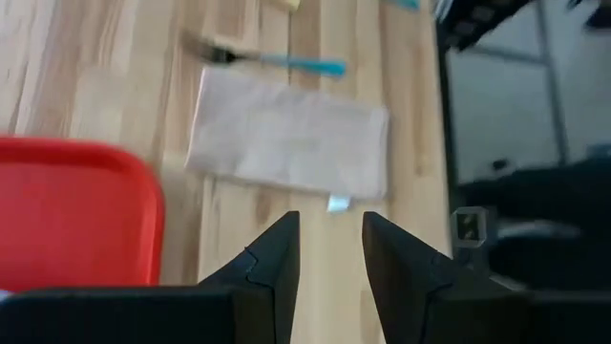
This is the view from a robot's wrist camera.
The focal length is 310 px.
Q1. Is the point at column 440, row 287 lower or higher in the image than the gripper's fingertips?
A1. Lower

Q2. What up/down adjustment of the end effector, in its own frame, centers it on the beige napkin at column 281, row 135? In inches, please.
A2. Down: 1.1 inches

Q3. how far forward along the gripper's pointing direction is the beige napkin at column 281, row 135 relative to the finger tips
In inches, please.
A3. Roughly 10.6 inches

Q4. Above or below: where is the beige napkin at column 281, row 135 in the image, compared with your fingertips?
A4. Above

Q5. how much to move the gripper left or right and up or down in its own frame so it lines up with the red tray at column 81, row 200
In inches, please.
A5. Left: 9.1 inches, down: 2.7 inches

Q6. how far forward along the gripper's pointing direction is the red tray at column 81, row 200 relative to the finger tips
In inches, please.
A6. Roughly 6.8 inches

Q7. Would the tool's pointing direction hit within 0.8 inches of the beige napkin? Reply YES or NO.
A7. NO

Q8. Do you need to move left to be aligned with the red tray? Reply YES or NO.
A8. YES

